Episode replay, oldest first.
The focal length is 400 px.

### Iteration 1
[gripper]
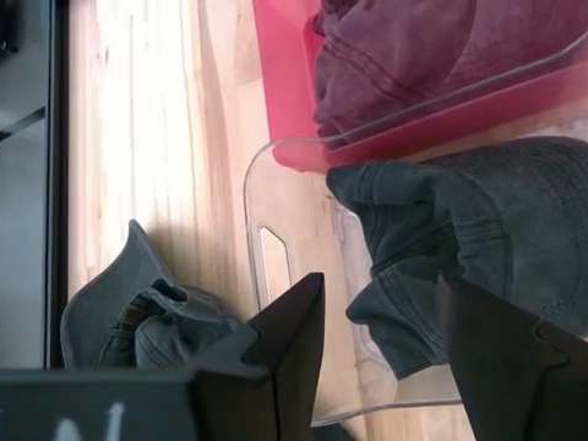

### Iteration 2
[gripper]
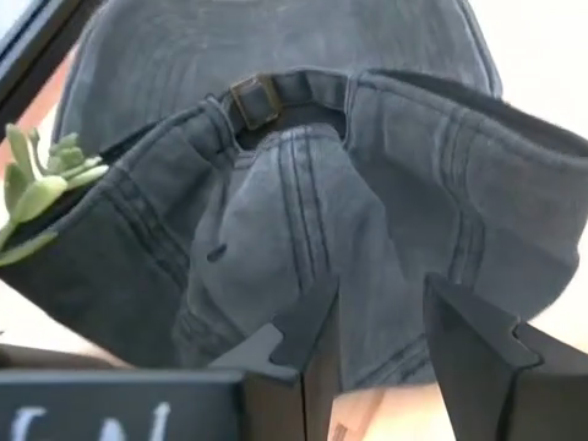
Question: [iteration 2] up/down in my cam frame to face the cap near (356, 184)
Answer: up

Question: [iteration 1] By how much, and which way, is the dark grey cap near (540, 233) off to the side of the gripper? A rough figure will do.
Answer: 4in right

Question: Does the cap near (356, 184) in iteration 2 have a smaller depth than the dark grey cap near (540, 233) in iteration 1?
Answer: yes

